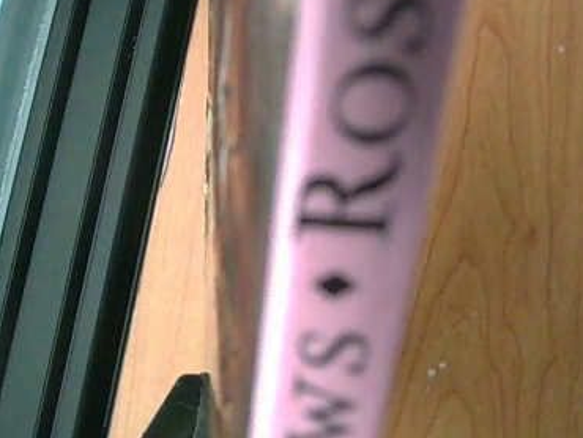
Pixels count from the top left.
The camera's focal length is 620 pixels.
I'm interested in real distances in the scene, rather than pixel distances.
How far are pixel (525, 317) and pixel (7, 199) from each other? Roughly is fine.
9 inches

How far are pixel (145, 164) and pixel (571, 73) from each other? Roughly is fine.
7 inches

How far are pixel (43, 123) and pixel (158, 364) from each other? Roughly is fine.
5 inches

